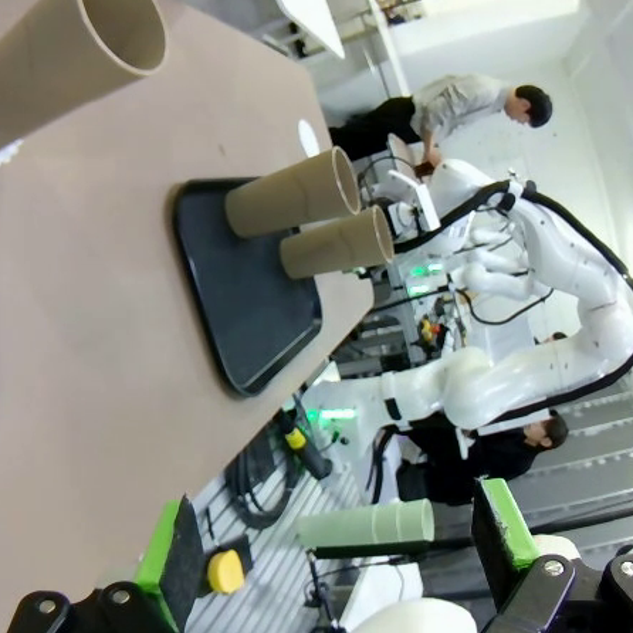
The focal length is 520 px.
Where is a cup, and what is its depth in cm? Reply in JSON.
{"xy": [315, 189], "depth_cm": 59.4}
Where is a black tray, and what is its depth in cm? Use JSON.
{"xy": [259, 314], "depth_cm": 68.0}
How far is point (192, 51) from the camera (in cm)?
65.1
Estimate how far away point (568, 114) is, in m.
4.457
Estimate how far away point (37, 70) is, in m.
0.247
